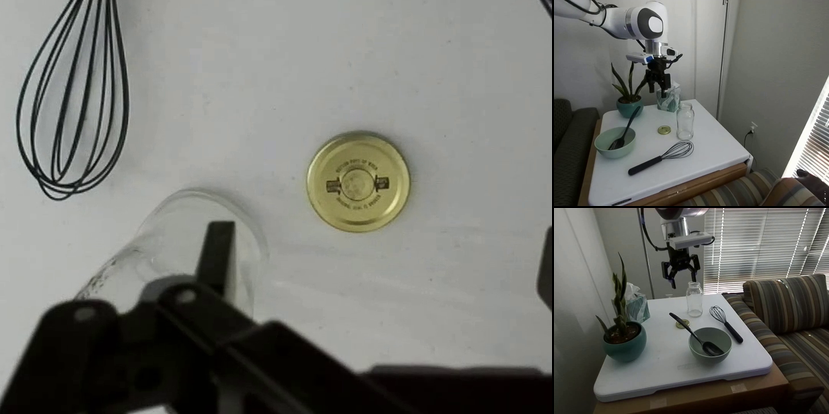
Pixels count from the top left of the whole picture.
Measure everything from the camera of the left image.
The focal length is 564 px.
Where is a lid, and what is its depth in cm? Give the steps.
Position in the image: (357, 183)
Edge pixels: (307, 182), (410, 182)
Apparent span = 410 - 307 = 103 px
Real span ~ 6.6 cm
Depth = focal length * real span / apparent span = 564 * 6.6 / 103 = 36.1 cm
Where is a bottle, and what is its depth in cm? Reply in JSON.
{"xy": [173, 232], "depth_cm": 36.1}
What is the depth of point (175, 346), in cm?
10.8
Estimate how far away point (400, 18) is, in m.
0.347
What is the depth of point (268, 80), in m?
0.362
